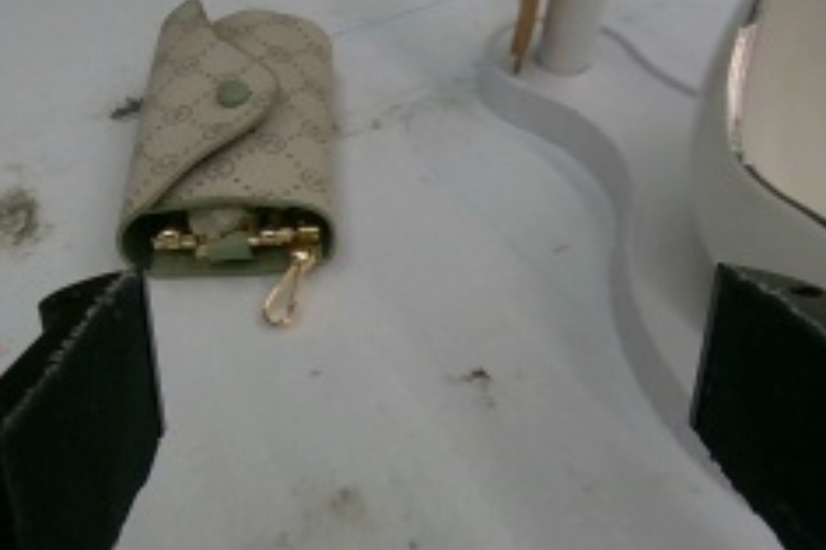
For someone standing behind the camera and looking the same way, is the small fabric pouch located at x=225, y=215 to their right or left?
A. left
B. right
A. left

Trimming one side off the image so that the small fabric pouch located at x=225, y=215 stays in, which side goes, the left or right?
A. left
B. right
B. right

